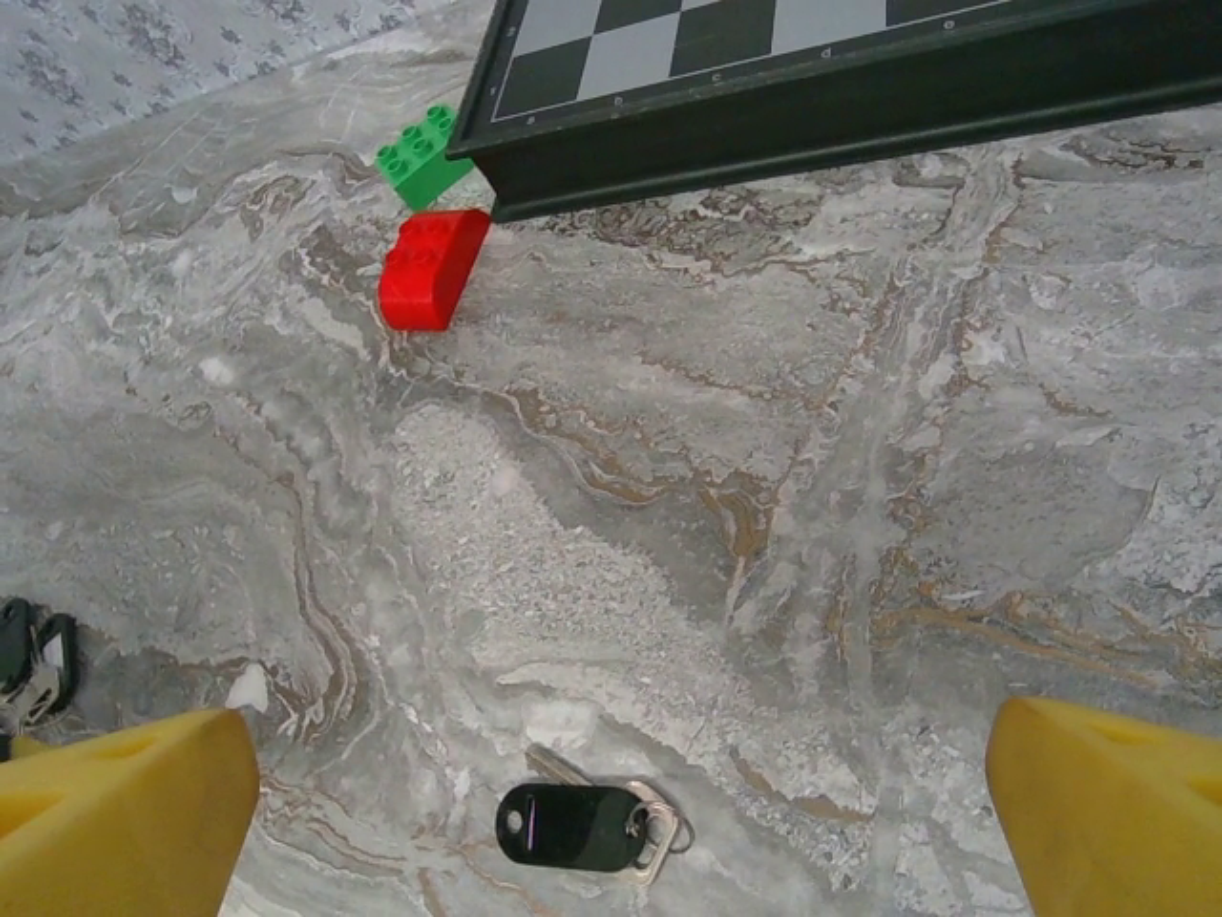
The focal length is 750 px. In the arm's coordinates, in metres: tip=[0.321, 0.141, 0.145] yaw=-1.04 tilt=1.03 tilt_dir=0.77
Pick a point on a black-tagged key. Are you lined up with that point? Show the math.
Black-tagged key: pixel (558, 826)
Spot straight below the gripper: (807, 822)
Offset right in the picture ~ -0.071 m
Offset up in the picture ~ 0.002 m
Picture right, in the arm's axes = (cos(yaw), sin(yaw)) = (cos(-1.04), sin(-1.04)) = (0.506, -0.862)
Picture up, in the arm's axes = (-sin(yaw), cos(yaw)) = (0.862, 0.506)
Move = offset right * picture right + offset up * picture up = -0.071 * (0.506, -0.862) + 0.002 * (0.862, 0.506) = (-0.034, 0.062) m
Target = tip + move = (0.321, 0.141) + (-0.034, 0.062) = (0.287, 0.203) m
Length of the move = sqrt((-0.034)**2 + 0.062**2) = 0.071 m
Lined up (within 0.02 m)? 0.071 >= 0.02, so no
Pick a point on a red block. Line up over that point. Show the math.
Red block: pixel (430, 262)
Spot straight below the gripper: (807, 822)
Offset right in the picture ~ -0.123 m
Offset up in the picture ~ 0.224 m
Picture right, in the arm's axes = (cos(yaw), sin(yaw)) = (cos(-1.04), sin(-1.04)) = (0.506, -0.862)
Picture up, in the arm's axes = (-sin(yaw), cos(yaw)) = (0.862, 0.506)
Move = offset right * picture right + offset up * picture up = -0.123 * (0.506, -0.862) + 0.224 * (0.862, 0.506) = (0.131, 0.219) m
Target = tip + move = (0.321, 0.141) + (0.131, 0.219) = (0.452, 0.360) m
Length of the move = sqrt(0.131**2 + 0.219**2) = 0.255 m
Lined up before moving (within 0.02 m)? 0.255 >= 0.02, so no
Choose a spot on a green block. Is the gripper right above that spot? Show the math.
Green block: pixel (413, 163)
Spot straight below the gripper: (807, 822)
Offset right in the picture ~ -0.141 m
Offset up in the picture ~ 0.297 m
Picture right, in the arm's axes = (cos(yaw), sin(yaw)) = (cos(-1.04), sin(-1.04)) = (0.506, -0.862)
Picture up, in the arm's axes = (-sin(yaw), cos(yaw)) = (0.862, 0.506)
Move = offset right * picture right + offset up * picture up = -0.141 * (0.506, -0.862) + 0.297 * (0.862, 0.506) = (0.185, 0.272) m
Target = tip + move = (0.321, 0.141) + (0.185, 0.272) = (0.506, 0.413) m
Length of the move = sqrt(0.185**2 + 0.272**2) = 0.329 m
Lined up (within 0.02 m)? 0.329 >= 0.02, so no
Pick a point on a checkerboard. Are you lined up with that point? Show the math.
Checkerboard: pixel (579, 48)
Spot straight below the gripper: (807, 822)
Offset right in the picture ~ -0.042 m
Offset up in the picture ~ 0.297 m
Picture right, in the arm's axes = (cos(yaw), sin(yaw)) = (cos(-1.04), sin(-1.04)) = (0.506, -0.862)
Picture up, in the arm's axes = (-sin(yaw), cos(yaw)) = (0.862, 0.506)
Move = offset right * picture right + offset up * picture up = -0.042 * (0.506, -0.862) + 0.297 * (0.862, 0.506) = (0.235, 0.186) m
Target = tip + move = (0.321, 0.141) + (0.235, 0.186) = (0.556, 0.327) m
Length of the move = sqrt(0.235**2 + 0.186**2) = 0.300 m
Lined up (within 0.02 m)? 0.300 >= 0.02, so no
